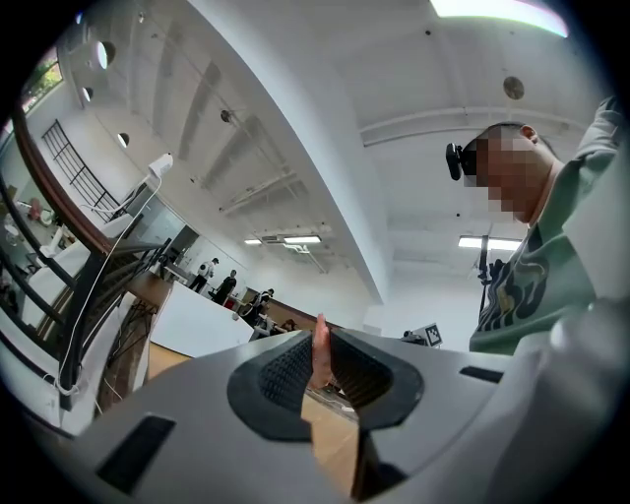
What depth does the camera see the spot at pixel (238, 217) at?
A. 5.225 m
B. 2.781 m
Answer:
A.
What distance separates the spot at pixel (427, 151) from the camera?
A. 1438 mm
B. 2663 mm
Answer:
A.
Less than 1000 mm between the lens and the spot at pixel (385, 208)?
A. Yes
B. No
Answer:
B.
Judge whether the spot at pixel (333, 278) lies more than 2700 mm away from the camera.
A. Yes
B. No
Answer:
A.
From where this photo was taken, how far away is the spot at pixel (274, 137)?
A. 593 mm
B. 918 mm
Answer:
B.
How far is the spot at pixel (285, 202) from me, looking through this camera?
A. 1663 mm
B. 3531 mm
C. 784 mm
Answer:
B.
